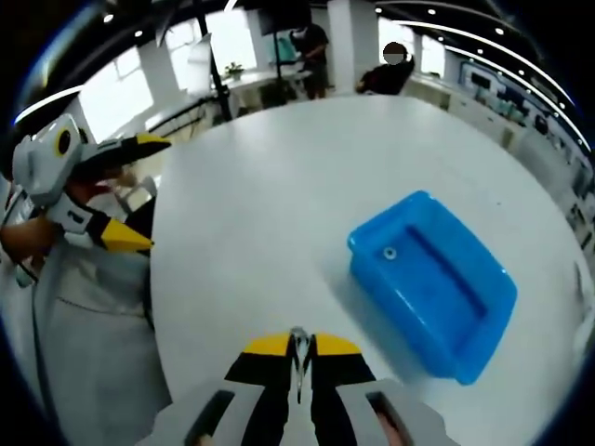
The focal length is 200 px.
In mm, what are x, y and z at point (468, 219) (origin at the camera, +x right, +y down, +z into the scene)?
(264, -27, 226)

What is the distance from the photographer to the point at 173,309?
18.6cm

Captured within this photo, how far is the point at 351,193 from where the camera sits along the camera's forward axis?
27.4cm

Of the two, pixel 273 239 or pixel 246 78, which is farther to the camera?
pixel 246 78

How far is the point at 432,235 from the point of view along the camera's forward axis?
0.639ft

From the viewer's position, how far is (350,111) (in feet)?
1.67

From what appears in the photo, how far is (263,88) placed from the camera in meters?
1.97

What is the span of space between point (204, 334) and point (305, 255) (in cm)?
14.2

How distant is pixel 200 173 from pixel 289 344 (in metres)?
0.39

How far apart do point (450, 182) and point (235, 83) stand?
2381 mm

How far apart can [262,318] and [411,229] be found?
19.9 cm

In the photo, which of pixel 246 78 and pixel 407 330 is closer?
pixel 407 330

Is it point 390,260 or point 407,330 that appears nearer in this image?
point 407,330

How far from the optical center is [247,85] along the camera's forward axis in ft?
4.76

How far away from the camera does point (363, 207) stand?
25.5 centimetres

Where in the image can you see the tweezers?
(300, 368)

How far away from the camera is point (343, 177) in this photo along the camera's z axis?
299 mm

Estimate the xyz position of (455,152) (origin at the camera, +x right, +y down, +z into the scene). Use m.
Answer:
(0.393, -0.213, 0.351)
